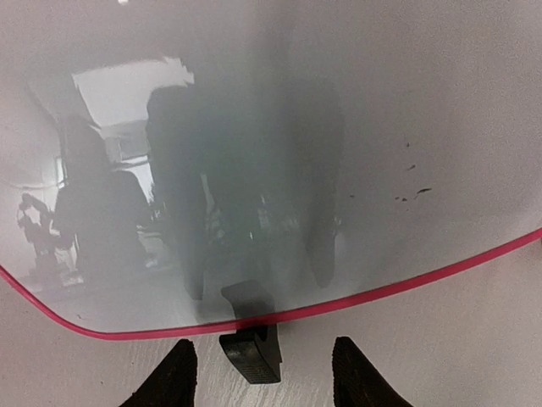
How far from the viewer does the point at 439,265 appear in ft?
0.38

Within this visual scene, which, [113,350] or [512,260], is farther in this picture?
[113,350]

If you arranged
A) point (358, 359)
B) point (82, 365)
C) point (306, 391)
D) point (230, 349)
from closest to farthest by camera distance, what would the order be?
point (358, 359), point (230, 349), point (306, 391), point (82, 365)

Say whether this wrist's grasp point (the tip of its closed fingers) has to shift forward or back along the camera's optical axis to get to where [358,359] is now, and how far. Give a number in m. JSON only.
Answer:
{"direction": "back", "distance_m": 0.018}

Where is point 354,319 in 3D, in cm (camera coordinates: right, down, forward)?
(4.1, 5.3, 12.4)

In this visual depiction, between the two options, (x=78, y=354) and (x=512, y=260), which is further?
(x=78, y=354)

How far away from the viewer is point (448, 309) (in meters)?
0.12

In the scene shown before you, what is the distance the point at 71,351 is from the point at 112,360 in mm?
36

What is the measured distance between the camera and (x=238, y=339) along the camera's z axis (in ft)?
0.32

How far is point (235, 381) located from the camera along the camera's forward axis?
0.13 metres

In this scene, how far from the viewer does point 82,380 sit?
0.462 feet

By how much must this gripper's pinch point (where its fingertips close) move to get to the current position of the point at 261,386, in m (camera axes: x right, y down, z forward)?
(-0.004, 0.038, 0.031)

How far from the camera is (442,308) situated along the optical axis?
0.12 m

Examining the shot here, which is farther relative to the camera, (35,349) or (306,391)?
(35,349)

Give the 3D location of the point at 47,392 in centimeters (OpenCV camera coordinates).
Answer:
(-16.5, 14.2, 14.5)

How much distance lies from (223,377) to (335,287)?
0.239ft

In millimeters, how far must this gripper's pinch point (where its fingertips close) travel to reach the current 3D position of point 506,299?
126

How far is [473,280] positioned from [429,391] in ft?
0.20

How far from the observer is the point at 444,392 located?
110mm

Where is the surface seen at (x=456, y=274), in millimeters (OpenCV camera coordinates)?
(94, 34, 118)

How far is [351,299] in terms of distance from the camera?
0.403 feet

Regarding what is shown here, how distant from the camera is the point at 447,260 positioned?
11.6 cm

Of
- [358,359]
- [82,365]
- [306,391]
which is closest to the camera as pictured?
[358,359]

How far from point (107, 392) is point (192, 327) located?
0.09 metres

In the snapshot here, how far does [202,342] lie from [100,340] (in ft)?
0.22

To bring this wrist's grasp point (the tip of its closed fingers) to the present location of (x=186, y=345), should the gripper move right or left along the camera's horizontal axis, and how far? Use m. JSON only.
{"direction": "left", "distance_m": 0.028}

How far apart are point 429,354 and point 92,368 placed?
19.3 centimetres
